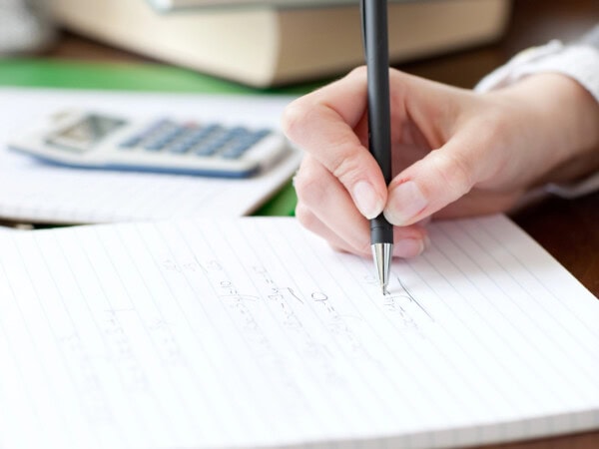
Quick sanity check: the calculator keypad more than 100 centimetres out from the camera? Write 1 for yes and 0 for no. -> 0
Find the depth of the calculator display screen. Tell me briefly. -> Approximately 66.6 centimetres.
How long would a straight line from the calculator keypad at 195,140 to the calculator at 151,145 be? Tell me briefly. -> Looks like 2.2 centimetres.
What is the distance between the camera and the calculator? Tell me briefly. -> Looks like 64.3 centimetres.
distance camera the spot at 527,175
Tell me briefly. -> Close to 57.7 centimetres.
